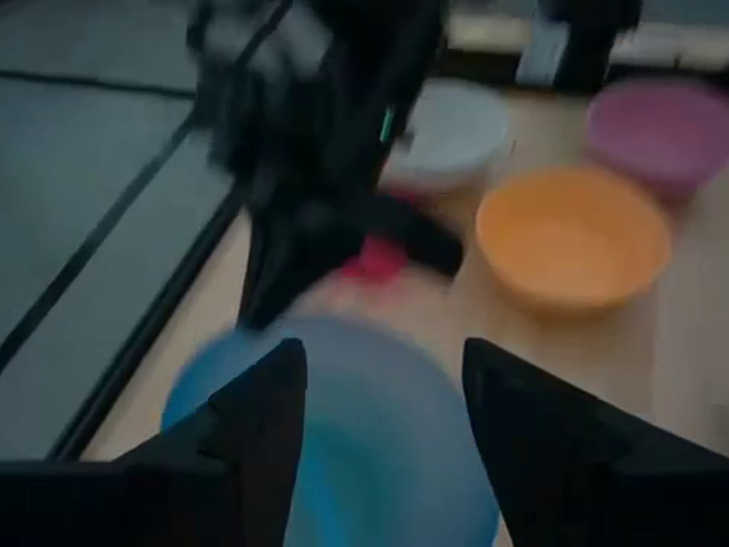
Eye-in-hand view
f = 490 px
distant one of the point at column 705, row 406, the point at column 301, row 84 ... The point at column 705, row 406
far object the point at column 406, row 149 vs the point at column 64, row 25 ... The point at column 64, row 25
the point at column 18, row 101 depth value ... 2.236 m
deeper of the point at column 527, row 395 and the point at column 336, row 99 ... The point at column 336, row 99
